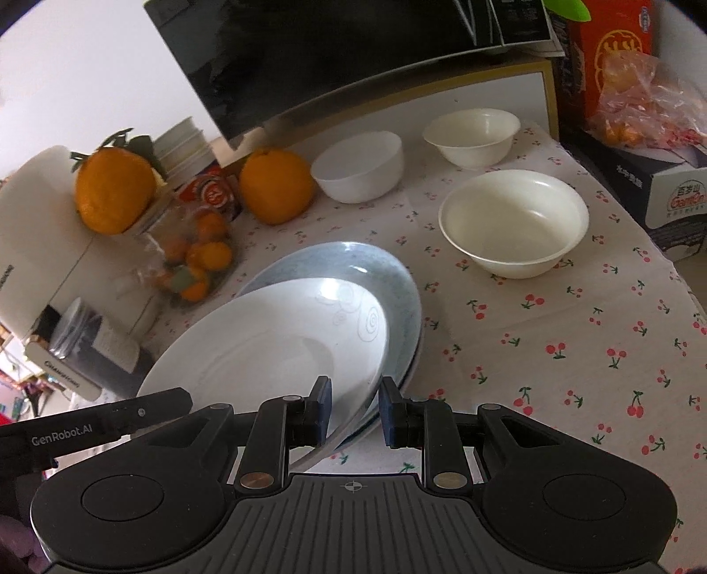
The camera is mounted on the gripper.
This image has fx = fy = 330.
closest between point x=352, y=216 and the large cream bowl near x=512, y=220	The large cream bowl near x=512, y=220.
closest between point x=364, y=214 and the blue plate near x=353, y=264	The blue plate near x=353, y=264.
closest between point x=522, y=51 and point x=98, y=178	Point x=98, y=178.
